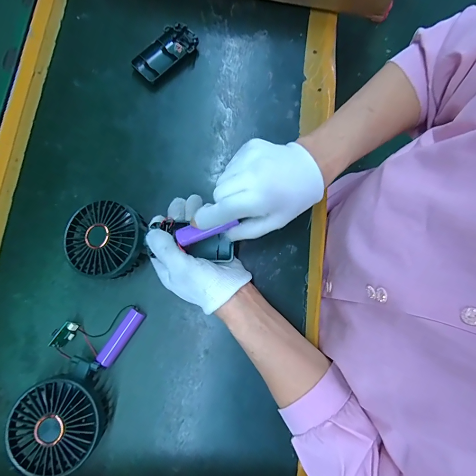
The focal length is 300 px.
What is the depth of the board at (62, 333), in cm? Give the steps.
Edge pixels: (49, 346), (77, 323)
True size ≈ 4.1 cm
Apparent size = sqrt((77 - 49)^2 + (346 - 323)^2) = 36 px
Distance from the camera = focal length * true size / apparent size = 300 * 4.1 / 36 = 34.2 cm
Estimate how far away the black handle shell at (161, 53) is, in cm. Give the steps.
Edge pixels: (141, 75), (189, 28)
True size ≈ 9.2 cm
Apparent size = sqrt((189 - 141)^2 + (75 - 28)^2) = 67 px
Distance from the camera = focal length * true size / apparent size = 300 * 9.2 / 67 = 41.2 cm
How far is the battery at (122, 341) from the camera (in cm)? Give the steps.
Edge pixels: (139, 311), (100, 365)
True size ≈ 7.5 cm
Apparent size = sqrt((139 - 100)^2 + (365 - 311)^2) = 67 px
Distance from the camera = focal length * true size / apparent size = 300 * 7.5 / 67 = 33.6 cm
